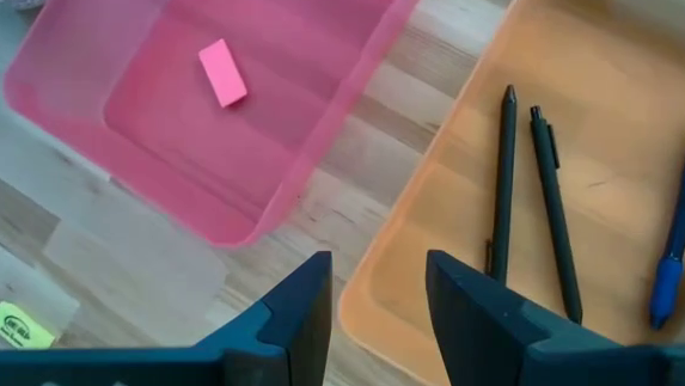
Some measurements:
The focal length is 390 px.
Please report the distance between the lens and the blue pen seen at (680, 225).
23.8 centimeters
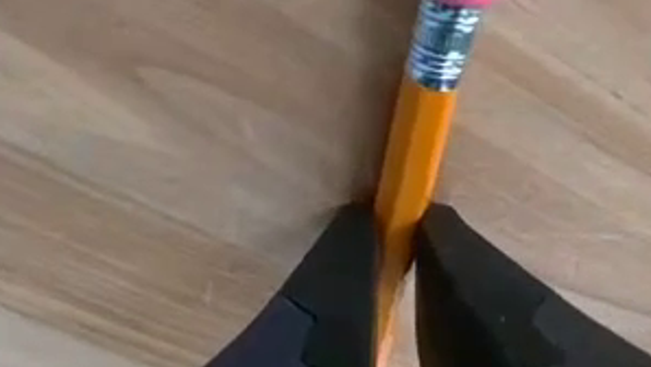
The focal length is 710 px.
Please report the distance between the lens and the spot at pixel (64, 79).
9.1 centimeters
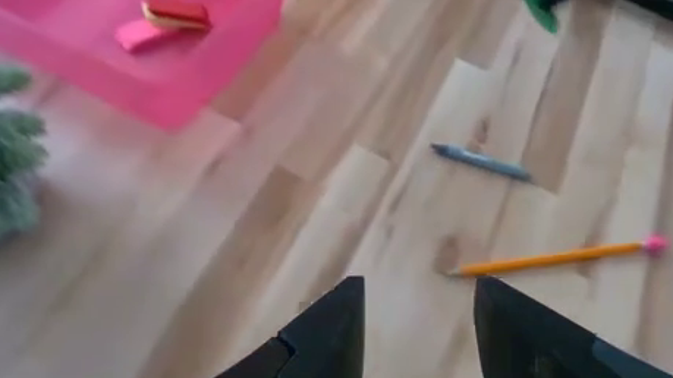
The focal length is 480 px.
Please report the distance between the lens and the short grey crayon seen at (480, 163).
39.7 centimeters
